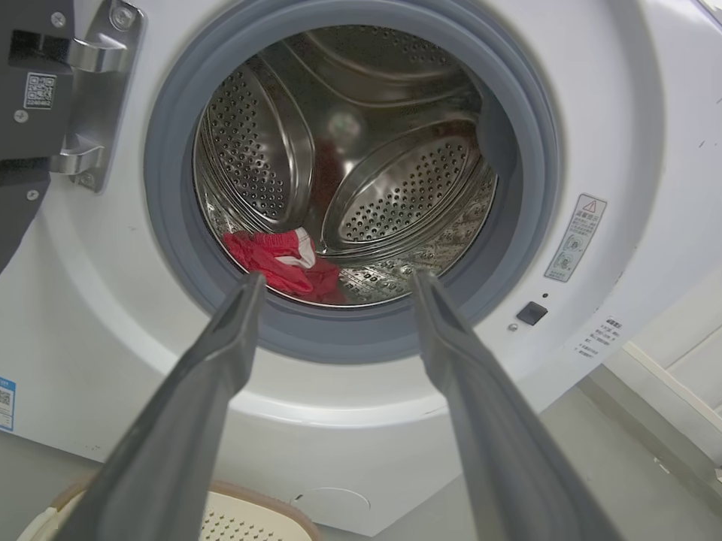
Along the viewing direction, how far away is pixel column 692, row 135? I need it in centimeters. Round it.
Roughly 27 centimeters from the viewpoint.
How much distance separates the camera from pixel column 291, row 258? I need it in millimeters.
Looks like 462 millimeters.
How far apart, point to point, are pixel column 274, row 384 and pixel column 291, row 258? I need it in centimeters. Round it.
Approximately 15 centimeters.
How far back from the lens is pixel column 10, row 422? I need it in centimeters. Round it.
43 centimeters from the camera.
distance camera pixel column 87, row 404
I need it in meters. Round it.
Its depth is about 0.40 meters.
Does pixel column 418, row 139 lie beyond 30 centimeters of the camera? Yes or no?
Yes
